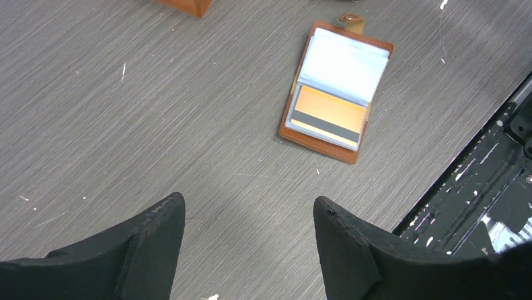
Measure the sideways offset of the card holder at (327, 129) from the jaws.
Something like 9.2 cm to the right.
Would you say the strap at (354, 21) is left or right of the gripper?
Easy: right.
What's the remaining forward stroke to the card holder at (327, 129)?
The card holder at (327, 129) is 17.2 cm ahead.
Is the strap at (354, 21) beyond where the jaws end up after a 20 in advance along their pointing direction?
No.
